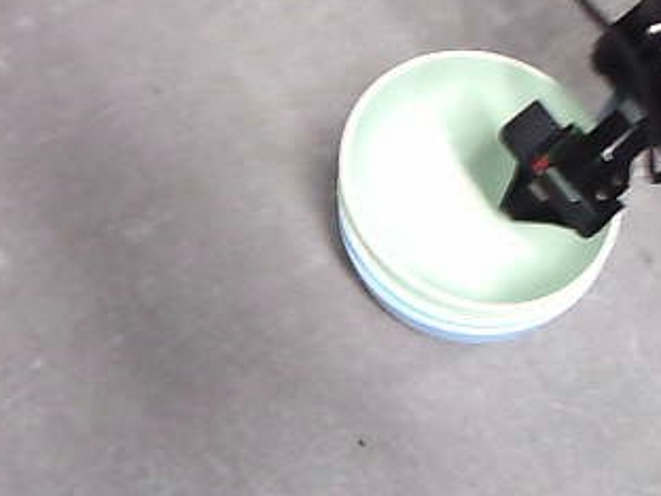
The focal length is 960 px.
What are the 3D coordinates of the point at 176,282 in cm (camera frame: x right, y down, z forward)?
(-8.0, 1.9, 52.3)

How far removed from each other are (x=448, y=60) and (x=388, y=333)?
143 mm

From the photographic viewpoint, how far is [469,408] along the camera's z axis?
1.587 feet

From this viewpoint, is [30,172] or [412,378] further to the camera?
[30,172]

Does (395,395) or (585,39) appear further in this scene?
(585,39)

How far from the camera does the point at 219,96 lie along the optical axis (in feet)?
1.909

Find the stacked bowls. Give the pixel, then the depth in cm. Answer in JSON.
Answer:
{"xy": [458, 210], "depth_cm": 50.6}

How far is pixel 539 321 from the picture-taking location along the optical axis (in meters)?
0.457

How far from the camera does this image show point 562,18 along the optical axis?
0.608 meters

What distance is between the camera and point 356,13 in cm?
61.1

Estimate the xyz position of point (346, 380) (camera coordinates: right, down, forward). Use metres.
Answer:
(0.008, 0.068, 0.493)

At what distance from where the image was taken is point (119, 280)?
52.5cm

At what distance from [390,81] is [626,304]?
0.174 m

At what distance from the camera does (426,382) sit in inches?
19.35

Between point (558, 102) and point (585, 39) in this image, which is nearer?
point (558, 102)

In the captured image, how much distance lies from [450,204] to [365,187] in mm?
48

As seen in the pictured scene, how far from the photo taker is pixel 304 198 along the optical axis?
1.794 feet

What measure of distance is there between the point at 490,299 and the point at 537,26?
8.35 inches
